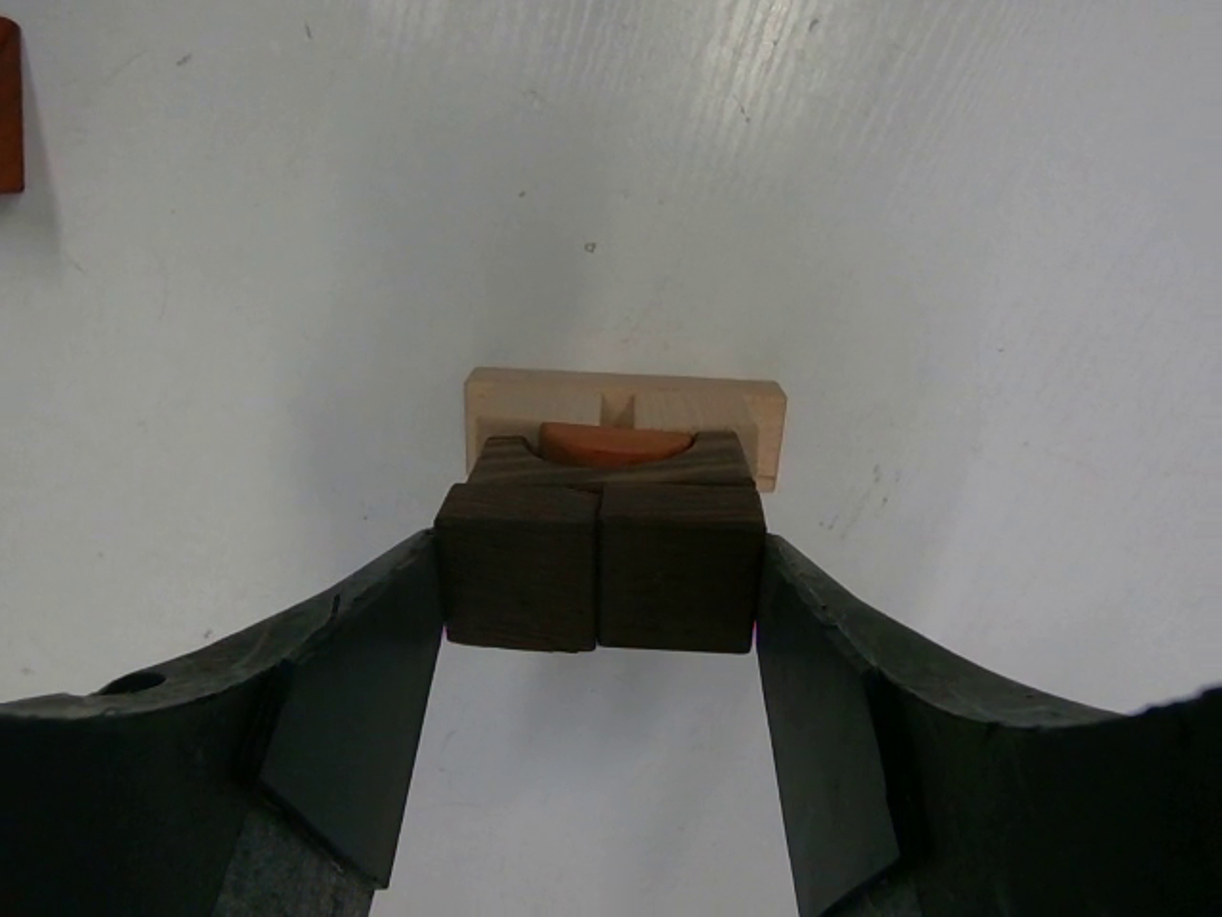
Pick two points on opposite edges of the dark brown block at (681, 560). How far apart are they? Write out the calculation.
Real span ≈ 3.1 cm
Opposite edges: (678, 648), (684, 486)
Span in the image = √((684 - 678)² + (648 - 486)²) = 162 px
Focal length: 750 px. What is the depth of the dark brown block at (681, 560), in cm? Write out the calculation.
Depth = focal length × real span / span in the image = 750 × 3.1 / 162 = 14.4 cm
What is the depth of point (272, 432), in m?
0.23
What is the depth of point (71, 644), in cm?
25.8
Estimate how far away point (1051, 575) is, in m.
0.25
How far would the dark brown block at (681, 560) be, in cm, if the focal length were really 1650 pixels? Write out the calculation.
Depth = focal length × real span / span in the image = 1650 × 3.1 / 162 = 31.6 cm
